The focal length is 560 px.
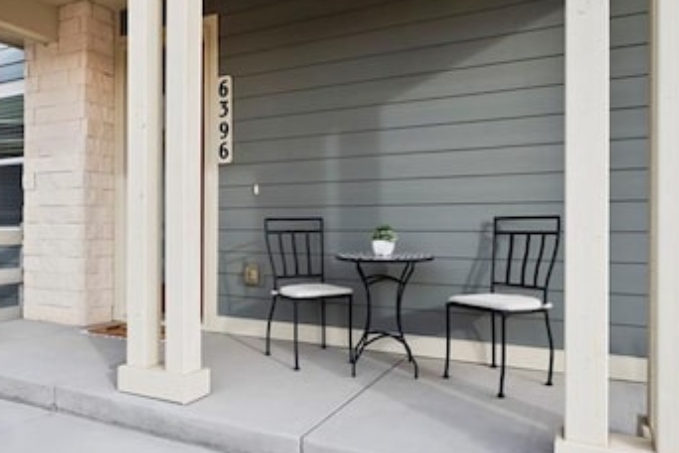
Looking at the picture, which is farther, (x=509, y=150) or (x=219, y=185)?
(x=219, y=185)

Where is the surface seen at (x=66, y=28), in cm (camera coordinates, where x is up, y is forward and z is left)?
(157, 415, 217)

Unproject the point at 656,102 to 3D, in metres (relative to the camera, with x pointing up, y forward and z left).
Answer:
(0.39, 1.78, -0.96)

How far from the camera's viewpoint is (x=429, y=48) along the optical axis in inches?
130

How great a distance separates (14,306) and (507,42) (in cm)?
422

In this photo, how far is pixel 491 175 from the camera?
3.21 metres

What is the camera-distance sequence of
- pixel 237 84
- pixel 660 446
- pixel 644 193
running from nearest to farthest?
pixel 660 446 < pixel 644 193 < pixel 237 84

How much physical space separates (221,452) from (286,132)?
215cm

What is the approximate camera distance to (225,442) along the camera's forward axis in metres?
2.25

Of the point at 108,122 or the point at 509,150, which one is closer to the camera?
the point at 509,150

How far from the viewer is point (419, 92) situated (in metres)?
3.34

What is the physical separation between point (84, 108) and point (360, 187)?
7.49ft

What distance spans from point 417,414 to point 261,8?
2811 millimetres

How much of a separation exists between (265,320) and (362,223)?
3.33 feet

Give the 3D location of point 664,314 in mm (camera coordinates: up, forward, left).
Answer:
(-259, 1788, -966)

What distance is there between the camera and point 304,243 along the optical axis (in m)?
3.77

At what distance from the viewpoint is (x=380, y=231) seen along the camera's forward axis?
3.17 meters

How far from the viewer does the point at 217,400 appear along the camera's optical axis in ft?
8.29

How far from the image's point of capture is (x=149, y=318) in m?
2.63

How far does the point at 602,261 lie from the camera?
1832 millimetres

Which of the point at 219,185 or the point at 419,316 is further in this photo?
the point at 219,185

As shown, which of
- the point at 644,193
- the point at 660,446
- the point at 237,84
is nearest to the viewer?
the point at 660,446

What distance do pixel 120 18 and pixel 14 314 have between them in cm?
257
